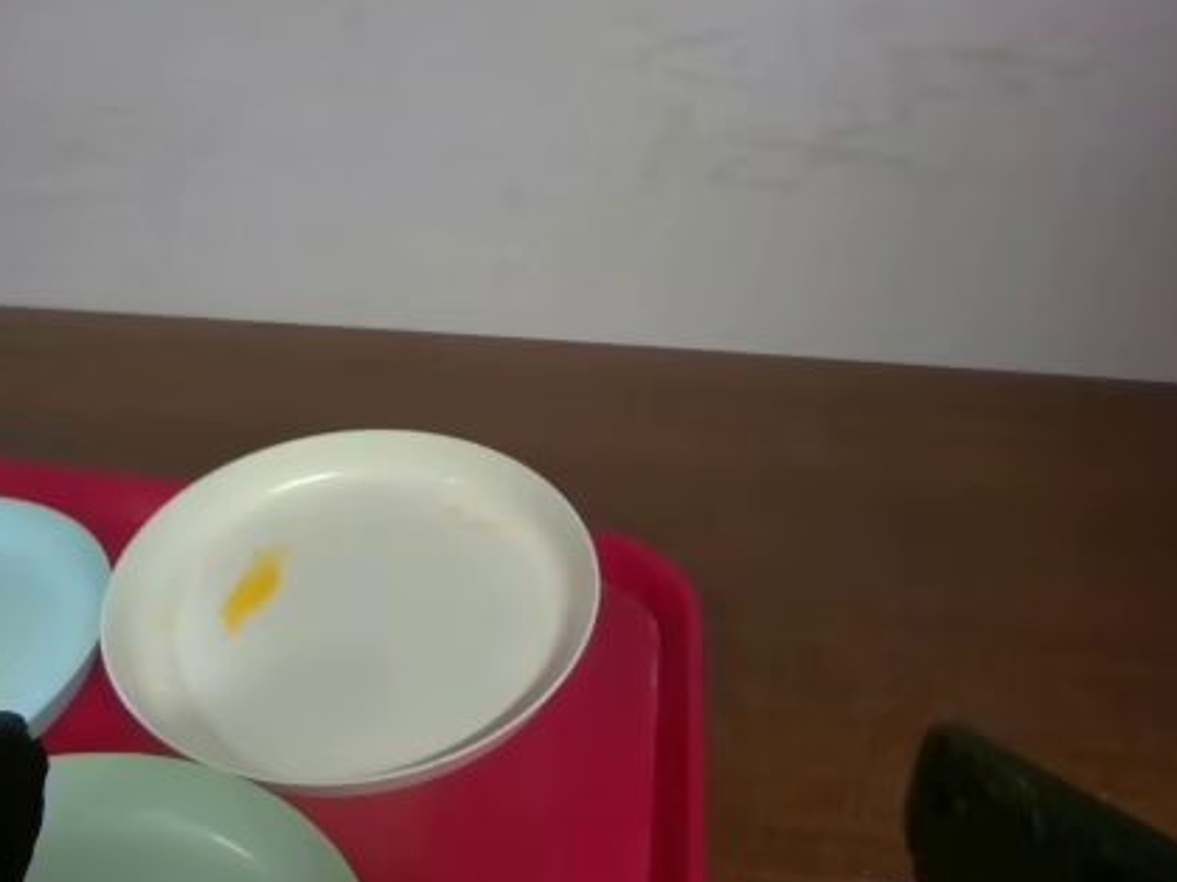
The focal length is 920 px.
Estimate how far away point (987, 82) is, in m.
0.527
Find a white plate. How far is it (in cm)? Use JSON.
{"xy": [349, 605], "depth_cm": 36.6}
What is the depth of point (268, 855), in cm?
26.3
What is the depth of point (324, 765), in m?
0.301
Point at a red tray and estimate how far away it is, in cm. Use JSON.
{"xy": [543, 844], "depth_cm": 28.1}
